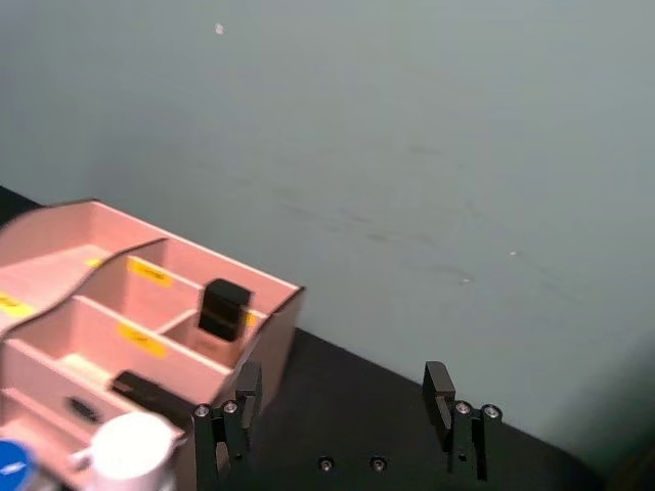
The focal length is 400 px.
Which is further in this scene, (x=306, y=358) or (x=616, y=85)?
(x=306, y=358)

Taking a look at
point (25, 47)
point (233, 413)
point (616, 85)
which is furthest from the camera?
point (25, 47)

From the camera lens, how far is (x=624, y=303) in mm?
439

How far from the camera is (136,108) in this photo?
0.61 meters

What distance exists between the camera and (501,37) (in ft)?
1.37

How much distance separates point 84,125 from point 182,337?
0.48 m

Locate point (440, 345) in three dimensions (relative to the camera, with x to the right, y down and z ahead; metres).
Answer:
(0.151, 0.130, 0.527)

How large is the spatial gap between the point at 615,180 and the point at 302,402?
40.8 cm

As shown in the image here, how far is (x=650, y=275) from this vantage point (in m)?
0.42

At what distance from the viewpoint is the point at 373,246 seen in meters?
0.53

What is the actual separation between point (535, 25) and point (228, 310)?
16.14 inches

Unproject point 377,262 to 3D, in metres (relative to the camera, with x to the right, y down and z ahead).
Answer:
(0.068, 0.022, 0.531)

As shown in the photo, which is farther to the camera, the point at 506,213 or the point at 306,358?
the point at 306,358

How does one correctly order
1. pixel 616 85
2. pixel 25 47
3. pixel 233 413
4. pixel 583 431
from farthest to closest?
pixel 25 47 → pixel 583 431 → pixel 616 85 → pixel 233 413

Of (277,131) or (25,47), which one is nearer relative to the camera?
(277,131)

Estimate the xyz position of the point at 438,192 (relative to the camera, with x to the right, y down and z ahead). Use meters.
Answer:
(0.136, -0.063, 0.482)

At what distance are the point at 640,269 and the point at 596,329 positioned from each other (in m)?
0.08

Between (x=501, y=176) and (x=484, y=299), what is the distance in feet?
0.49

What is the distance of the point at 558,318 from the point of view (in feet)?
1.53

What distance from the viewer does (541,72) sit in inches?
16.27

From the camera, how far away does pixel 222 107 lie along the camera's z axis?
1.824ft

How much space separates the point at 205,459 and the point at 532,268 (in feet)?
1.46

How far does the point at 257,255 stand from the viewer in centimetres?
59.4
